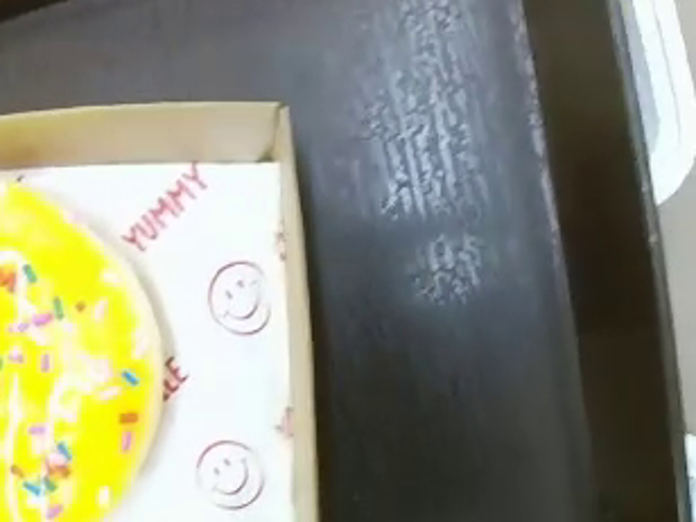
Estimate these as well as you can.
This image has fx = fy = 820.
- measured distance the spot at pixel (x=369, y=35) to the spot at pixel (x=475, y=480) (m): 0.12
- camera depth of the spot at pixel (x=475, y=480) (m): 0.21
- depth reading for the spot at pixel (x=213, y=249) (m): 0.20
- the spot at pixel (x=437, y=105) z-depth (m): 0.21
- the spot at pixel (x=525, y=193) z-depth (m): 0.21
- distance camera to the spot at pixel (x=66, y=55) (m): 0.22
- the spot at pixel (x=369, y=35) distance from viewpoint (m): 0.21
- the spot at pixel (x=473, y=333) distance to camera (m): 0.21
